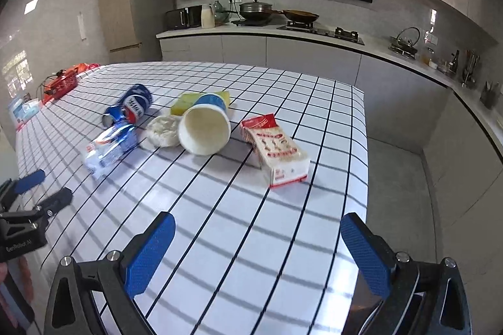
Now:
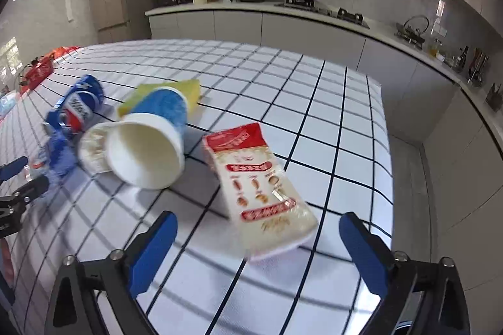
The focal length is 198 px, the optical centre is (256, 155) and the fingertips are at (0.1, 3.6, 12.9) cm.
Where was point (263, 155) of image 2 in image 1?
[276, 131]
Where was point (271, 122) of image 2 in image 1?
[280, 118]
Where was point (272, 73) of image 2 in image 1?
[279, 87]
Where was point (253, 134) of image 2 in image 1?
[270, 120]
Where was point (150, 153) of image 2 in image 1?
[209, 129]
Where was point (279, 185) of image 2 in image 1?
[287, 143]
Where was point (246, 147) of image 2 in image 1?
[266, 127]
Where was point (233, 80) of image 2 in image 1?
[251, 92]
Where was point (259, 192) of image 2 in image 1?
[276, 146]
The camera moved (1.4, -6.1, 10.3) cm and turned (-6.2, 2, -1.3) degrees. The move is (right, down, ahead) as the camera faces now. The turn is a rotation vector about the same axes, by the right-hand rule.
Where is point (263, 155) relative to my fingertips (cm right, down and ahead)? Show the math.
Same point in image 1: (276, 131)
Lens distortion: small
Without the rotation = (276, 131) rotated by (6.2, -2, 1.3) degrees = (270, 109)
Parallax in y = 109 − 155 = -46 px
Pixels from centre = 109 − 155 = -46 px
Depth = (focal length × move down − pixels from centre × move ahead) / parallax = (198 × (-6.1) − (-46) × 10.3) / (-46) = (-1207.8 − (-473.8)) / (-46) = -734 / (-46) = 16.0 cm
Right of the camera = (x − centre x) × depth / focal length = (263 − 256) × 16.0 / 198 = 0.6 cm
Down from the camera = (y − centre y) × depth / focal length = (155 − 155) × 16.0 / 198 = 0.0 cm
Offset = (right, down, depth) − fingertips = (0.6, 0.0, 16.0) − (0.1, 3.6, 12.9) = (0.5, -3.6, 3.1) cm
If I closed now, would that point be between the fingertips? no
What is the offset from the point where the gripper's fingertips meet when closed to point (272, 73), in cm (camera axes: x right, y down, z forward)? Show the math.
Same point in image 1: (279, 87)
Lens distortion: too large to triangulate
Depth by eye ≈ 29.9 cm
Right of the camera ≈ 2.6 cm
Down from the camera ≈ -13.4 cm
Offset = (right, down, depth) − fingertips = (2.6, -13.4, 29.9) − (0.1, 3.6, 12.9) = (2.5, -17.0, 17.0) cm
If I closed now, would that point be between the fingertips? no
